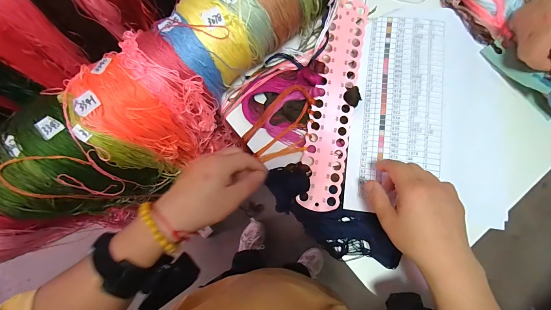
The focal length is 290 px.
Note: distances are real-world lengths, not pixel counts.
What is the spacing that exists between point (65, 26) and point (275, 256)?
3.519 feet

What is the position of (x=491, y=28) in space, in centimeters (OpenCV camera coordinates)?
(31.0, -18.1, 41.1)

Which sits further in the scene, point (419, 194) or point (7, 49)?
point (7, 49)

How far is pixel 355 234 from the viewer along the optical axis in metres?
0.36

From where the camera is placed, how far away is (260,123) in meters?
0.39

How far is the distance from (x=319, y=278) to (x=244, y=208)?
0.44 m

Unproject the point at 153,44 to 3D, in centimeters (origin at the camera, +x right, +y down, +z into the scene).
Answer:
(-13.3, -11.9, 31.1)

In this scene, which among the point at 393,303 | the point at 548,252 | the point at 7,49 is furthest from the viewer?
the point at 548,252

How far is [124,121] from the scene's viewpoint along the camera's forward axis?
1.012 ft

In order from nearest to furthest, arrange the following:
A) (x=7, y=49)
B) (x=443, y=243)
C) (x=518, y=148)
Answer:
(x=443, y=243)
(x=7, y=49)
(x=518, y=148)

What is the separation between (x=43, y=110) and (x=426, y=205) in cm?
38.9

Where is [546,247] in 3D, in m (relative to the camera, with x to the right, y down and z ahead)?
(1.321, 0.452, 1.396)

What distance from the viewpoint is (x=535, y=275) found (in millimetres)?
1403

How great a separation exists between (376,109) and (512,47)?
0.22 metres

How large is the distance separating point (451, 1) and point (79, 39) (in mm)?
535

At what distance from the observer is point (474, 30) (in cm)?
41.9

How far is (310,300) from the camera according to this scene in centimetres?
35.0

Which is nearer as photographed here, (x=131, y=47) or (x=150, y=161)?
(x=131, y=47)

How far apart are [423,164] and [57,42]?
0.51 metres

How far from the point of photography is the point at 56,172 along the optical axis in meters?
0.29

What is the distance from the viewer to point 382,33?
411 millimetres

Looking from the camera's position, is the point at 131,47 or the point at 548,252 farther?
the point at 548,252

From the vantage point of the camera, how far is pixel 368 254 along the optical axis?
1.182 feet
